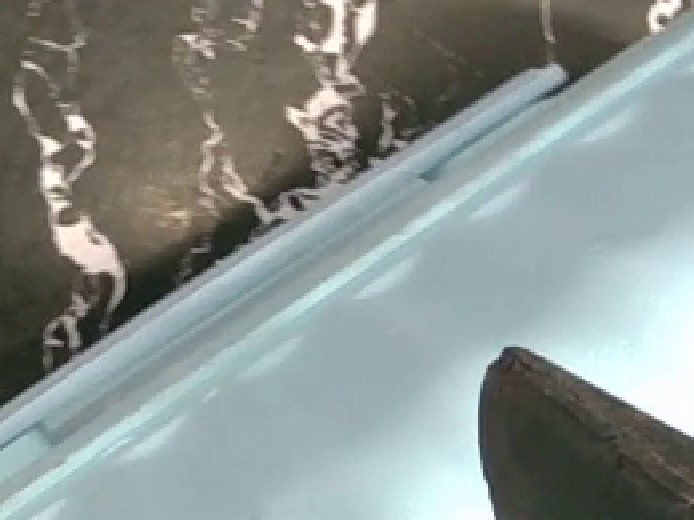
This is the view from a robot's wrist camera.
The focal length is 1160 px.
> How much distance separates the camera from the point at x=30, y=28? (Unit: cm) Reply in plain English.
Around 38.7 centimetres.
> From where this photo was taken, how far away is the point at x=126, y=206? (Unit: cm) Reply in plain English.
It's roughly 39.7 centimetres from the lens.
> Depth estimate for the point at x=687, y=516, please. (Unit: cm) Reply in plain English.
The depth is 9.9 centimetres.
